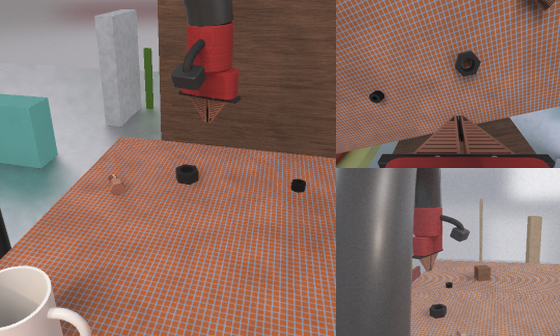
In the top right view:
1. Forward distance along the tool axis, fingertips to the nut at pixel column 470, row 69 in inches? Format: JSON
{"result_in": 3.7}
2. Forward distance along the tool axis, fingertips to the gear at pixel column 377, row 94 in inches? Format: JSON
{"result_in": 3.8}
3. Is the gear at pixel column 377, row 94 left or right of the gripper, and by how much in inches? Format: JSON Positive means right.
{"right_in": -6.2}
